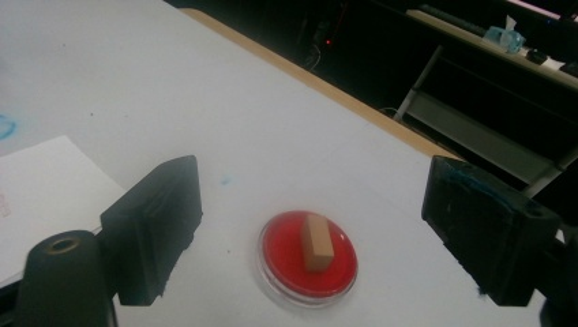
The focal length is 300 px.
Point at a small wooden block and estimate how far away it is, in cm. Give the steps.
Pixel: (316, 243)
Edges: (317, 214), (317, 271)
Apparent size = 271 − 214 = 57 px
True size ≈ 4.1 cm
Depth = focal length × true size / apparent size = 300 × 4.1 / 57 = 21.6 cm
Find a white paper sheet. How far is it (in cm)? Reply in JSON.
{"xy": [47, 184], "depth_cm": 22.3}
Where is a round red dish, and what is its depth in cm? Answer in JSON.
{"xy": [286, 269], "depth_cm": 20.9}
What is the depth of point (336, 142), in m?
0.388
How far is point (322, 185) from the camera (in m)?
0.314
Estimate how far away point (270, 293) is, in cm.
20.9
